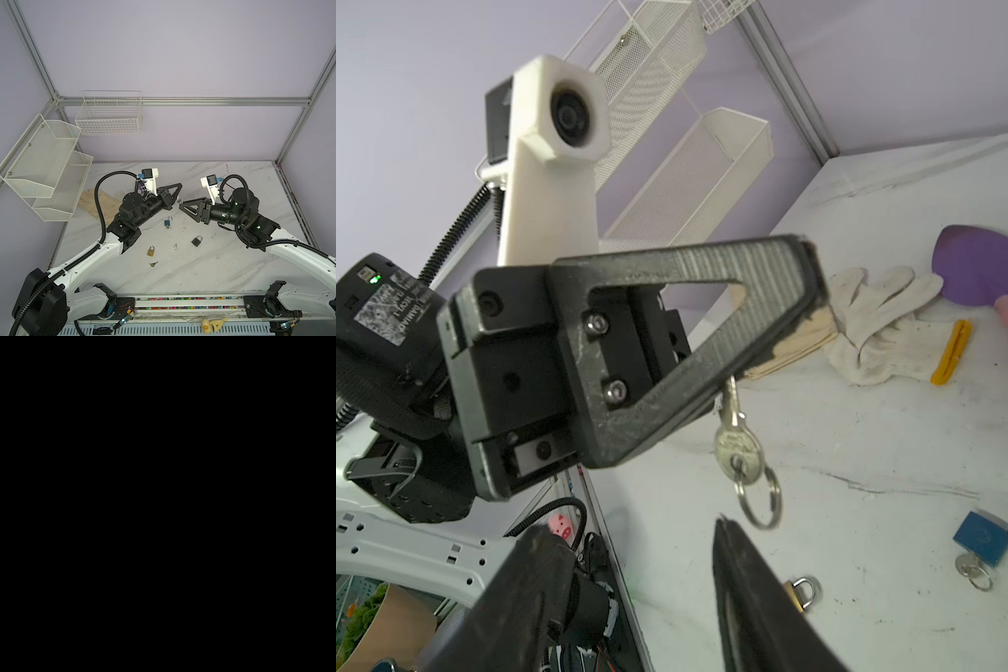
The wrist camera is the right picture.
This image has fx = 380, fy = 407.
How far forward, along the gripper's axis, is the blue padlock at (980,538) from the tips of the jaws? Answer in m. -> 0.111 meters
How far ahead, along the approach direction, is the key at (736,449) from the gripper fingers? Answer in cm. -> 1.9 centimeters
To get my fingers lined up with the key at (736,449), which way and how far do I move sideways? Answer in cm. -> right: 3.2 centimeters
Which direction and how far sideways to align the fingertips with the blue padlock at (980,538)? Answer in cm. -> right: 25.3 centimeters
